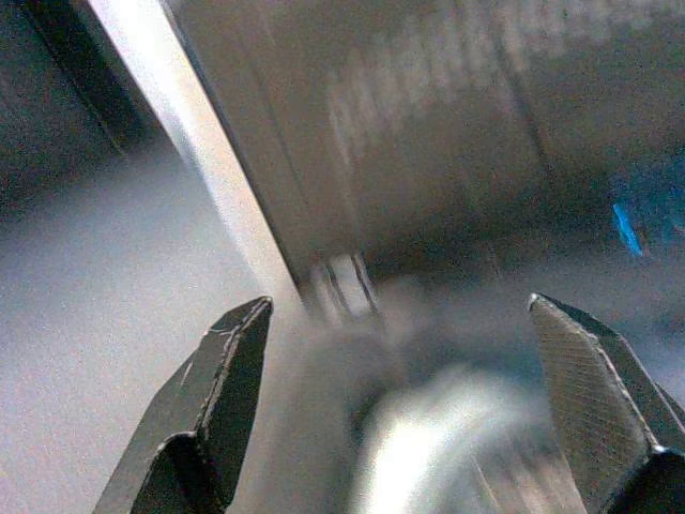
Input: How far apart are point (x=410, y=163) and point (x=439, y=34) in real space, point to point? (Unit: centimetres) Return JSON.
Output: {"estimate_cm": 8.2}
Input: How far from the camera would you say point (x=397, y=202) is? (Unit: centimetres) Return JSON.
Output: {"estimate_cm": 32.1}
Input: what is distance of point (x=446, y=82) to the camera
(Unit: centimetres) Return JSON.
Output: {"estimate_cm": 28.0}
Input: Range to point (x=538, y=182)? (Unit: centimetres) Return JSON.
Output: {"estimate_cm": 29.0}
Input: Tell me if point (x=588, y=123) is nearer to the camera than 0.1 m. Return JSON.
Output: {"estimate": false}
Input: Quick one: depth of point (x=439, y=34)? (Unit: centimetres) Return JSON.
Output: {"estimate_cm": 26.9}
